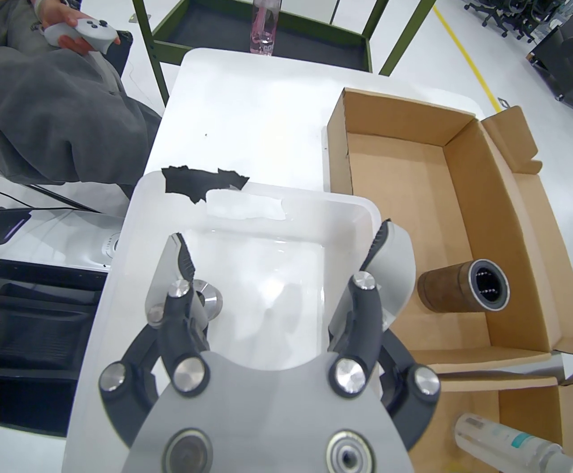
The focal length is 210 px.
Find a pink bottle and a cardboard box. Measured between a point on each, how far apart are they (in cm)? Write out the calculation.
Pink bottle: at (265, 10), depth ≈ 55.2 cm
Cardboard box: at (458, 179), depth ≈ 31.4 cm
Difference in the image plane ≈ 61.0 cm
Depth difference = 55.2 − 31.4 = 23.8 cm
Distance = √(difference in the image plane² + depth difference²) = √(61.0² + 23.8²) = 65.5 cm
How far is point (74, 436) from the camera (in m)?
0.104
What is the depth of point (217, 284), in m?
0.237
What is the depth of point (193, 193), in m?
0.185
